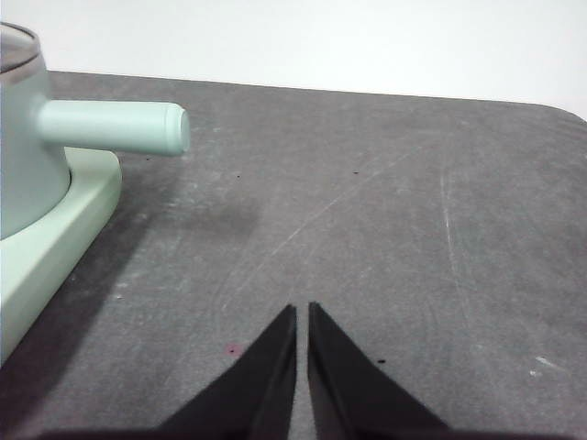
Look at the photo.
How far away from the viewer does pixel (x=303, y=173) sit in centimetres? Round it.
roughly 44 centimeters
What distance is there between pixel (x=102, y=353) and pixel (x=326, y=258) in centimetres? Round it.
roughly 17 centimeters
Tell me the distance between pixel (x=441, y=352) and pixel (x=303, y=173). Measure in centimetres. Round it.
roughly 24 centimeters
Looking at this photo, what's the depth of pixel (x=144, y=274) in centimetres? Round it.
roughly 29 centimeters
